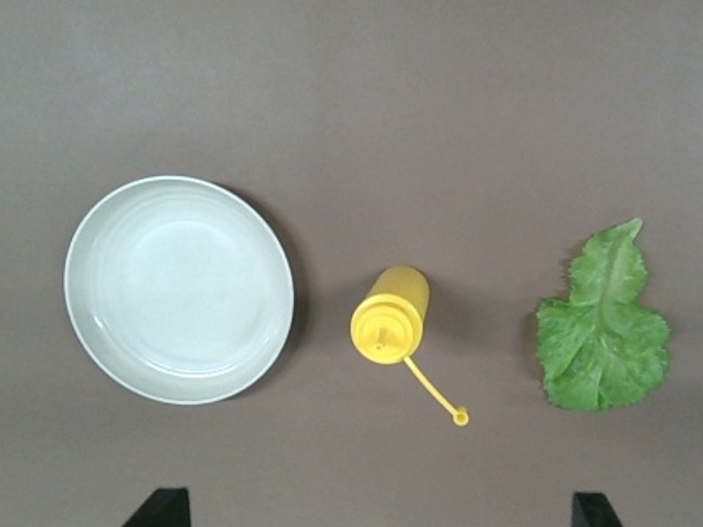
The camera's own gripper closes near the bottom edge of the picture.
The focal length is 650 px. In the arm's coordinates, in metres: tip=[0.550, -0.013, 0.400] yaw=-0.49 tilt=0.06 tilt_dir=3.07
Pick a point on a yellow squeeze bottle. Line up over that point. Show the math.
Yellow squeeze bottle: at (390, 318)
Going straight down, the gripper lands at: (437, 275)
Error right in the picture ≈ -0.026 m
Error up in the picture ≈ -0.005 m
Picture right, in the arm's axes = (cos(yaw), sin(yaw)) = (cos(-0.49), sin(-0.49)) = (0.882, -0.471)
Picture up, in the arm's axes = (-sin(yaw), cos(yaw)) = (0.471, 0.882)
Move = error right × picture right + error up × picture up = -0.026 × (0.882, -0.471) + (-0.005) × (0.471, 0.882) = (-0.025, 0.008) m
Target = tip + move = (0.550, -0.013) + (-0.025, 0.008) = (0.525, -0.005) m
Length of the move = √((-0.025)² + 0.008²) = 0.026 m
Lined up to begin with (within 0.02 m)? 0.026 ≥ 0.02, so no
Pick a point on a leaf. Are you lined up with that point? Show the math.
Leaf: at (603, 353)
Going straight down, the gripper lands at: (437, 275)
Error right in the picture ≈ 0.139 m
Error up in the picture ≈ -0.064 m
Picture right, in the arm's axes = (cos(yaw), sin(yaw)) = (cos(-0.49), sin(-0.49)) = (0.882, -0.471)
Picture up, in the arm's axes = (-sin(yaw), cos(yaw)) = (0.471, 0.882)
Move = error right × picture right + error up × picture up = 0.139 × (0.882, -0.471) + (-0.064) × (0.471, 0.882) = (0.092, -0.122) m
Target = tip + move = (0.550, -0.013) + (0.092, -0.122) = (0.642, -0.135) m
Length of the move = √(0.092² + (-0.122)²) = 0.153 m
Lined up (within 0.02 m)? 0.153 ≥ 0.02, so no
